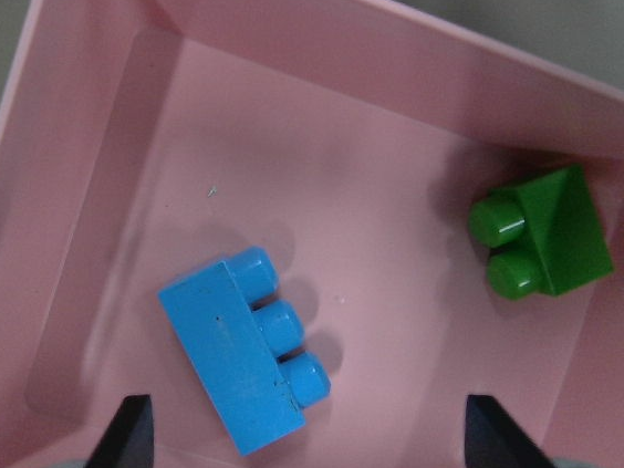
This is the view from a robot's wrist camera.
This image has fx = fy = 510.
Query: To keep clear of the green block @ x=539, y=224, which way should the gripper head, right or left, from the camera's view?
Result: Left
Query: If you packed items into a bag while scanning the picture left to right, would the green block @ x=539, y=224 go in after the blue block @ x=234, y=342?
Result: Yes
